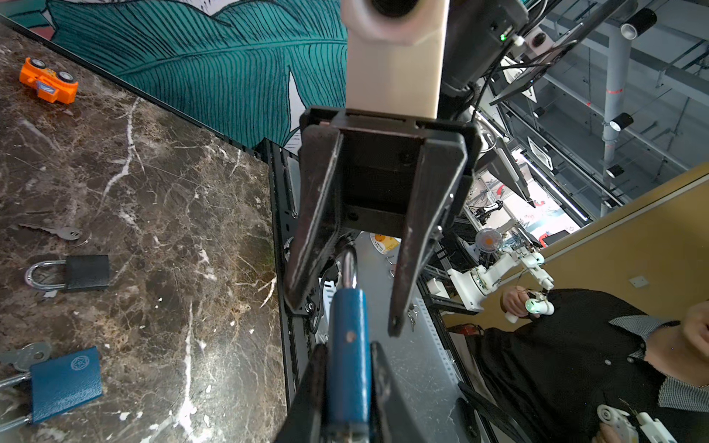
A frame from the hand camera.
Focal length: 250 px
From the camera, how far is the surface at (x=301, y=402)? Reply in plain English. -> It's 6.3 centimetres away.
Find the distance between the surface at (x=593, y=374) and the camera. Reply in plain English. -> 67.3 centimetres, roughly.
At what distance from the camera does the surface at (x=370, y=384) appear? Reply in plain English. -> Somewhere near 6.9 centimetres.
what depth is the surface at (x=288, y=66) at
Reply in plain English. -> I'd estimate 50.8 centimetres.
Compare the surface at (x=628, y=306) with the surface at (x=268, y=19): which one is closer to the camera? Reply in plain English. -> That would be the surface at (x=268, y=19).
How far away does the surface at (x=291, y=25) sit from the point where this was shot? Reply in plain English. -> That's 45.8 centimetres.
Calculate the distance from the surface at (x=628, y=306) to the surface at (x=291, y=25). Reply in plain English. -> Straight line: 111.8 centimetres.
